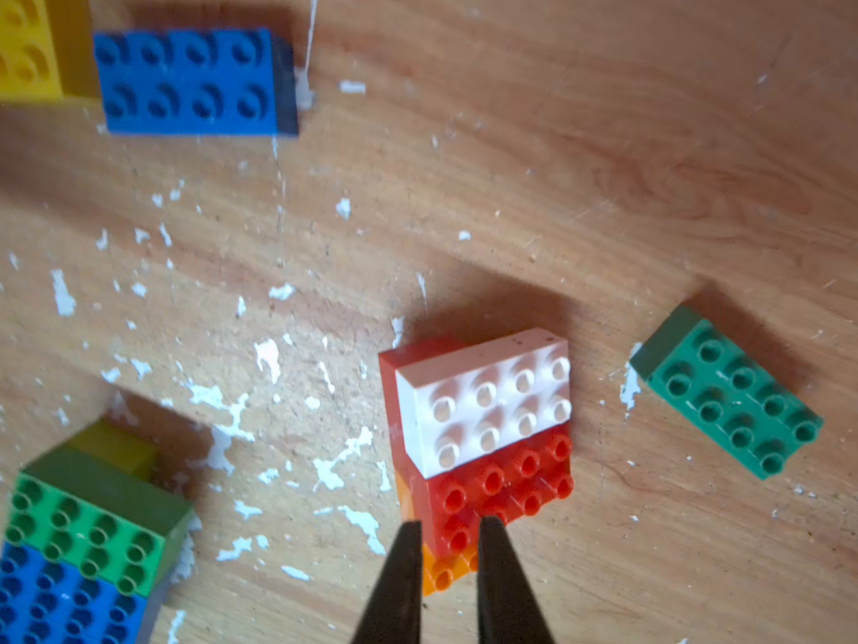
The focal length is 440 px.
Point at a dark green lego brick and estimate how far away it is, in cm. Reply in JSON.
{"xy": [693, 367], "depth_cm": 16.9}
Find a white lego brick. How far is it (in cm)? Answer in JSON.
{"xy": [485, 394], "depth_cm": 15.2}
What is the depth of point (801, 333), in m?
0.181
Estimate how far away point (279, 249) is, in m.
0.190
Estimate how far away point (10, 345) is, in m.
0.210
